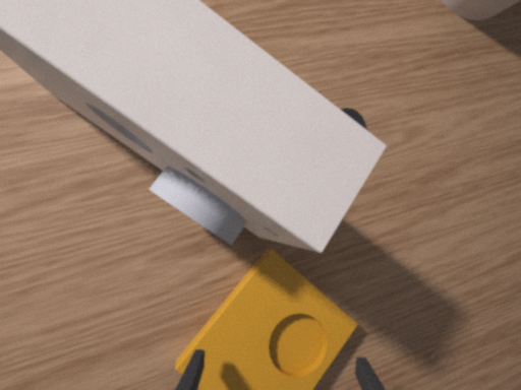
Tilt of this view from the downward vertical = 12°
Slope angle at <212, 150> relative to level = 0°
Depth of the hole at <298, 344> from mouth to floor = 0.6cm
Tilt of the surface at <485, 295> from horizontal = 0°
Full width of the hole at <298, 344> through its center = 3.4cm
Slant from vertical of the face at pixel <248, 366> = 90°
